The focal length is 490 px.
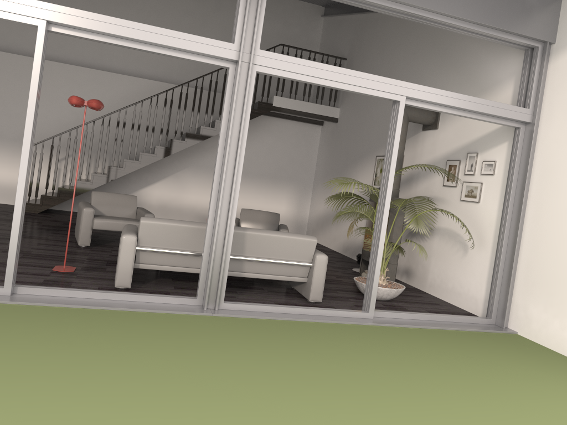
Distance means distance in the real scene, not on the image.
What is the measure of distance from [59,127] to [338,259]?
6274mm

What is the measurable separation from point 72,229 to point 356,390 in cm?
618

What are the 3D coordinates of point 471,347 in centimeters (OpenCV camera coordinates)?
(168, 138, 439)

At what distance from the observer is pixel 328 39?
12049mm

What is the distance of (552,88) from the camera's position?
5.11 meters

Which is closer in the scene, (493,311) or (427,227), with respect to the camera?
(493,311)

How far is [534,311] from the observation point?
4.95 meters

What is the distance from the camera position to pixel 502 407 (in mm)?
3134

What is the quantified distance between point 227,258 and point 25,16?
2.53m

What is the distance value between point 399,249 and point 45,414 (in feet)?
15.7

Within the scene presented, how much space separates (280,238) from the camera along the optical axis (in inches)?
197

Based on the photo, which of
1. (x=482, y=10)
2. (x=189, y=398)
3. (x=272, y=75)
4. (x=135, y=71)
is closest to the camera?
(x=189, y=398)

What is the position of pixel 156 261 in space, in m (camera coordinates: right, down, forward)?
(-1.23, 0.66, 4.79)

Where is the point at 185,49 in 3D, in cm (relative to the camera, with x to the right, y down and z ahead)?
(-83, -122, 416)

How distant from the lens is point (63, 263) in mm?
5379

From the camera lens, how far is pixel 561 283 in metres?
4.69

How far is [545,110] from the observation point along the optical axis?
16.9 ft

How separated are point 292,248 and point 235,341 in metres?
1.58

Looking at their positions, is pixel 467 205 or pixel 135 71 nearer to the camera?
pixel 467 205

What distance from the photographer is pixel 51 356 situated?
115 inches

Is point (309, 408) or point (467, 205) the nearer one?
point (309, 408)

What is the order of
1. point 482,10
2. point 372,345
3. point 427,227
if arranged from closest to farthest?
point 372,345
point 482,10
point 427,227

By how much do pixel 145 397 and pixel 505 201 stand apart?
429 centimetres
